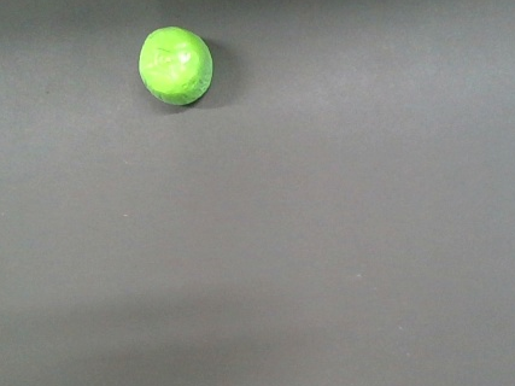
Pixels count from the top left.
> How much jaw opening does the object @ (177, 66) require? Give it in inches. Round it.
3
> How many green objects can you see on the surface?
There is one green object.
> Guess how far the object @ (177, 66) is from the lens. Give it in inches. Round it.
18
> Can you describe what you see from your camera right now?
I'm looking down at a plain dark grey surface that fills the view. A bright lime-green, rounded object with a slightly crinkled, shiny look sits near the top, left of centre. The rest of the surface is mostly bare, with a few tiny specks and soft shadows.
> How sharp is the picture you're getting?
Slightly soft and grainy.
